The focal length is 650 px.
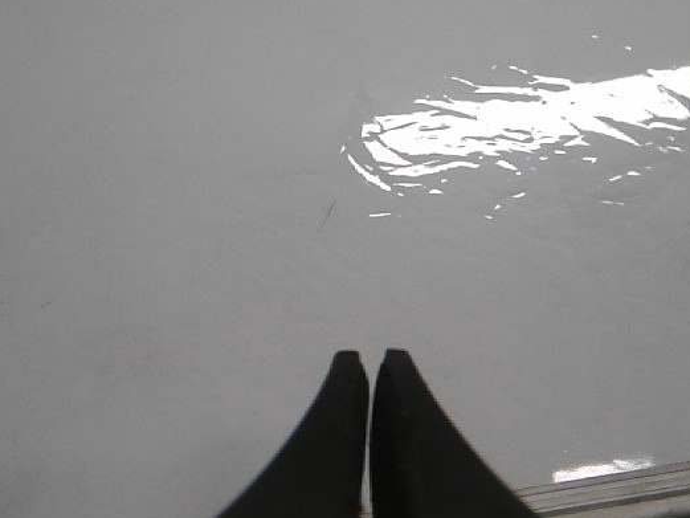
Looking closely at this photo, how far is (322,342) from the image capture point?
271 millimetres

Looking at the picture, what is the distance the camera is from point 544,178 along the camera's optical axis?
0.947ft

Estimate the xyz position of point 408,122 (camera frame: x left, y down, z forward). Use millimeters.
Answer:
(-30, -64, 302)

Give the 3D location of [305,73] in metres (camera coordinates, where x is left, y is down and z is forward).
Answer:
(0.019, -0.090, 0.313)

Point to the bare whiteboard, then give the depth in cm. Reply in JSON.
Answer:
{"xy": [146, 121], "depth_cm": 31.0}

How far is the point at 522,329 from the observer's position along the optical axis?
0.877ft

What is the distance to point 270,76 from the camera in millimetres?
314

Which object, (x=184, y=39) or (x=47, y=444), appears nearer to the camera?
(x=47, y=444)

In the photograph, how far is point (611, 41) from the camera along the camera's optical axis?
1.017 ft

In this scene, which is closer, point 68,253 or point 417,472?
point 417,472

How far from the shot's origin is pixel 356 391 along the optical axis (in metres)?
0.10

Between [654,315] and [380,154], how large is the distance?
0.14 metres

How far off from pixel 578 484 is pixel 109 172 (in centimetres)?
23.6

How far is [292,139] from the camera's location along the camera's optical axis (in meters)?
0.30

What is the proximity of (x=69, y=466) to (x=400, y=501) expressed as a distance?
222mm

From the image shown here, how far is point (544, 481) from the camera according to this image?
0.25 meters

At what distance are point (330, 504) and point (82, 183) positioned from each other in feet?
0.87
